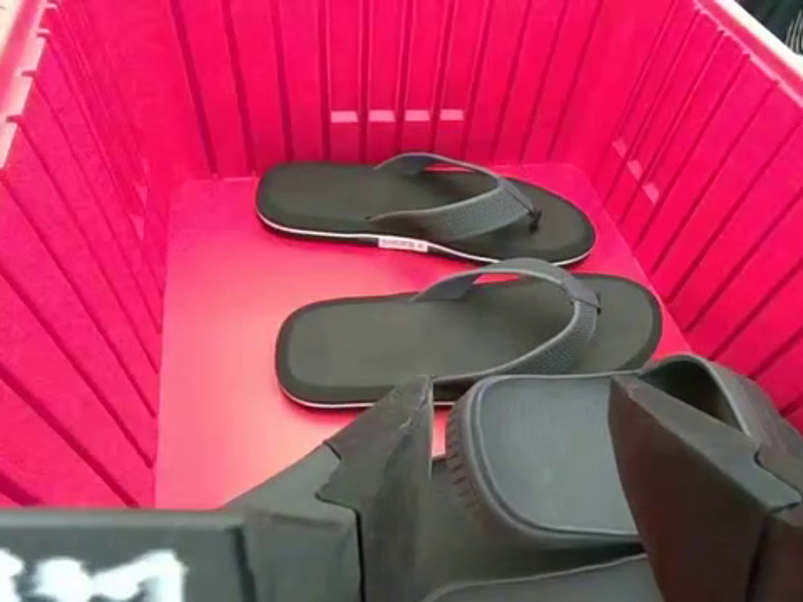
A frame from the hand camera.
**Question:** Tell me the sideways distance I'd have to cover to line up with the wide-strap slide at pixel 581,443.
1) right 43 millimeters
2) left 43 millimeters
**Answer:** 1

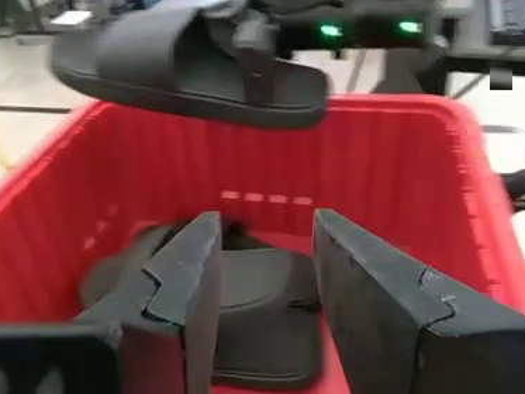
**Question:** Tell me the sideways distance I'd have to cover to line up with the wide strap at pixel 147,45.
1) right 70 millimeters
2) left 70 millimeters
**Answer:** 2

